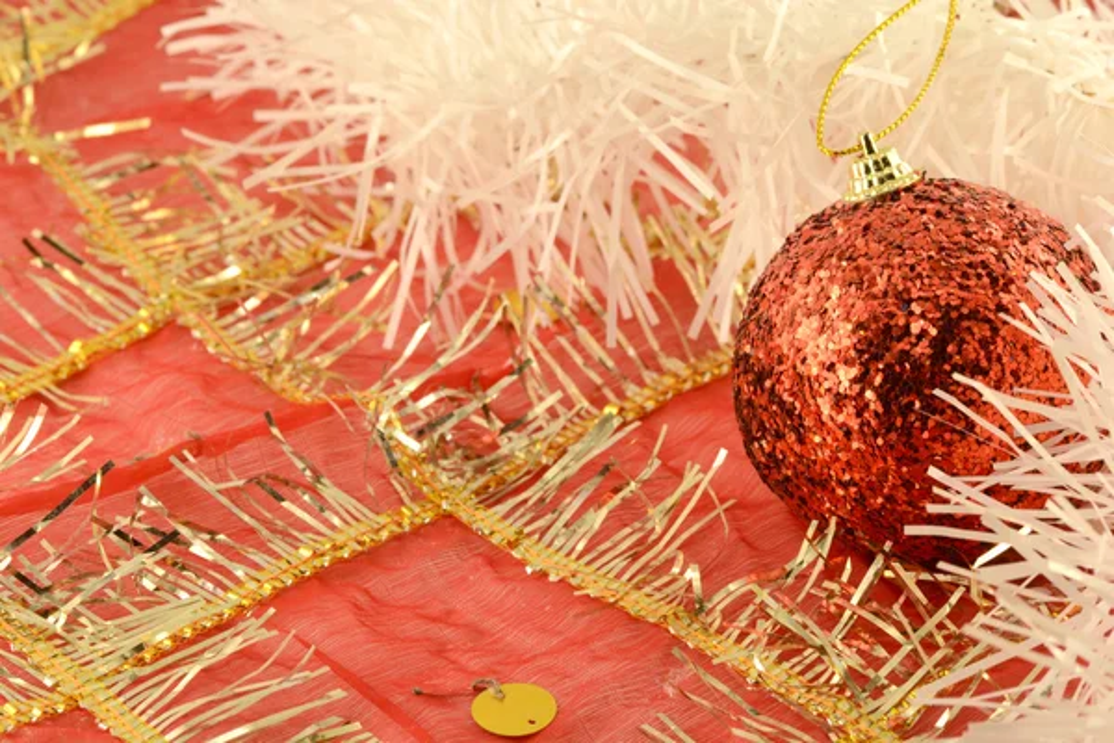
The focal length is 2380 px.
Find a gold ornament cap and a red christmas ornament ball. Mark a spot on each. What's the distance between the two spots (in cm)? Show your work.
Gold ornament cap: pixel (877, 173), depth: about 36.9 cm
Red christmas ornament ball: pixel (893, 355), depth: about 34.8 cm
Offset across the image: about 2.8 cm
Depth offset = 36.9 - 34.8 = 2.1 cm
Straight-line distance = sqrt(offset across the image^2 + depth offset^2) = sqrt(2.8^2 + 2.1^2) = 3.5 cm
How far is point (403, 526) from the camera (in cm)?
39.4
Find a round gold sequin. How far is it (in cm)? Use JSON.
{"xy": [515, 710], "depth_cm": 35.6}
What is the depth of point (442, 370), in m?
0.435
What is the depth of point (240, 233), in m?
0.485
